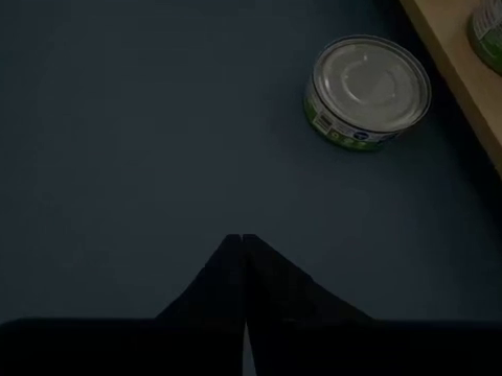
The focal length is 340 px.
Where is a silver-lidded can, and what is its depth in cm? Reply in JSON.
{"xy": [368, 85], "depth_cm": 24.2}
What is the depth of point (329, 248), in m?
0.234
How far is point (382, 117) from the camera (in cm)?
23.5
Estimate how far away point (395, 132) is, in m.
0.234
